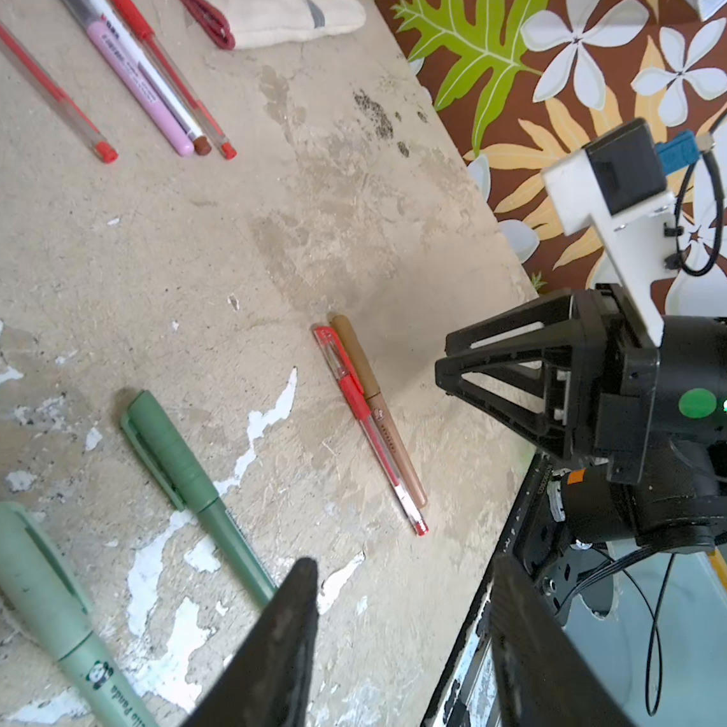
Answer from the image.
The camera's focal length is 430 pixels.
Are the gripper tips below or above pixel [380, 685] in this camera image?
Above.
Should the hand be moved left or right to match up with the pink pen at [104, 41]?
Left.
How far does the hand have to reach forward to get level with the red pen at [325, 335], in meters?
0.199 m.
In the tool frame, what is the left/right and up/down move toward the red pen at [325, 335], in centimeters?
5.1 cm left and 3.9 cm down.
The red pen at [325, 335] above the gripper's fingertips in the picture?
Yes.
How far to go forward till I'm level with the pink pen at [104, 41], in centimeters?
23.8 cm.
